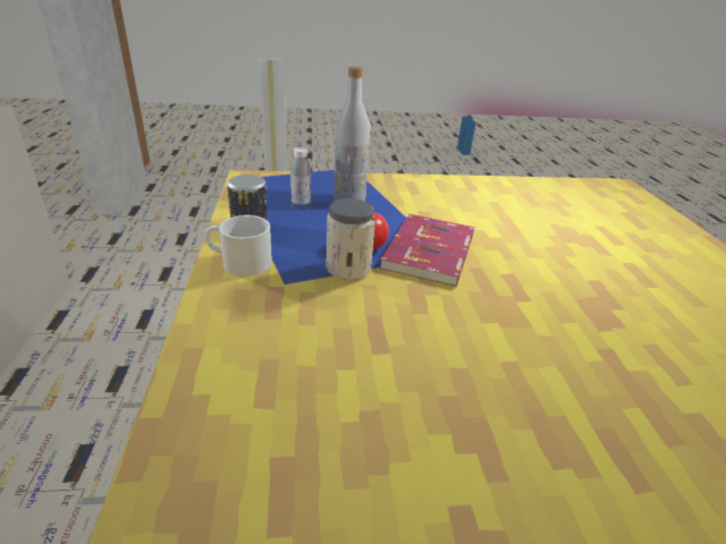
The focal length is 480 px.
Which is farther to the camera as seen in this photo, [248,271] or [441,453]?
[248,271]

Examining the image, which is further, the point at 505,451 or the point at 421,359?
the point at 421,359

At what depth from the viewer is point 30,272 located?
76.95 inches

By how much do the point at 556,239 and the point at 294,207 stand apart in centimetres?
58.7

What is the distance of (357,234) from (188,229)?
7.339 ft

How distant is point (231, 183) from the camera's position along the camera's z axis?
0.922 m

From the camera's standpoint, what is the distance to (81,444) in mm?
1547

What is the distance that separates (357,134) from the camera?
1.015 m

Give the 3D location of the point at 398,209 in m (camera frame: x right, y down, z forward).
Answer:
(0.084, -0.149, 1.128)

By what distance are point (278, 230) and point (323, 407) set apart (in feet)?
1.593

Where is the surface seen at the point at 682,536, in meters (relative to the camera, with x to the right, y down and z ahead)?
(0.333, 0.276, 0.497)

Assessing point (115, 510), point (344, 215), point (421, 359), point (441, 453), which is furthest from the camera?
point (344, 215)

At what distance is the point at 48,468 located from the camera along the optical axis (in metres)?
1.470

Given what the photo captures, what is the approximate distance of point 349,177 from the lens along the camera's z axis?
1.066m

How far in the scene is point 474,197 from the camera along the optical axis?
1212mm

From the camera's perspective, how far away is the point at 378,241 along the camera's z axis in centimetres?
91.5

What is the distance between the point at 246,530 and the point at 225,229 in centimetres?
53.0
